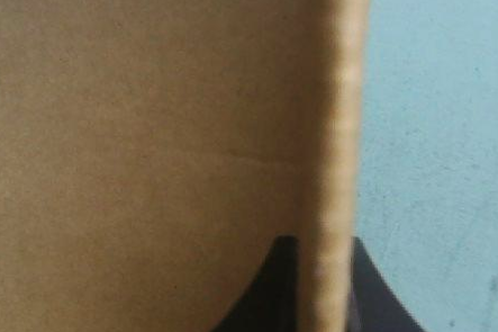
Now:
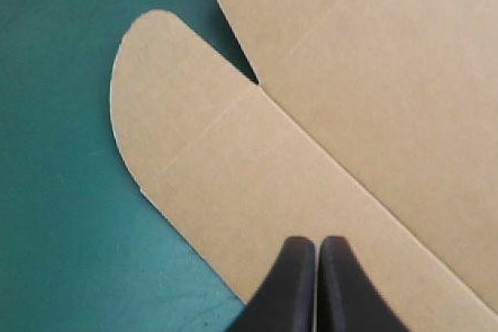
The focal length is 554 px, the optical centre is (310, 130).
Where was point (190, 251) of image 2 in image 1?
out of view
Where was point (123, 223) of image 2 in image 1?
out of view
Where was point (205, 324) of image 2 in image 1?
out of view
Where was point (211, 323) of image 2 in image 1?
out of view
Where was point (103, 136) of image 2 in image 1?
out of view
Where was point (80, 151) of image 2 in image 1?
out of view
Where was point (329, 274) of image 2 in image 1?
on the gripper
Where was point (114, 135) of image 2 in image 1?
out of view
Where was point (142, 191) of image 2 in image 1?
out of view
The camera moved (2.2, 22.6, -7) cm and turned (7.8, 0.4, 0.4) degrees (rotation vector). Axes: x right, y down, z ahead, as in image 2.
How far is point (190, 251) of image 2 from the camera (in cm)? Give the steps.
Same point in image 1: out of view, so can't triangulate
Depth by eye ≈ 33.4 cm
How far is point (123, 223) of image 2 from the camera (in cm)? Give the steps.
Same point in image 1: out of view, so can't triangulate
Depth by eye ≈ 33.6 cm
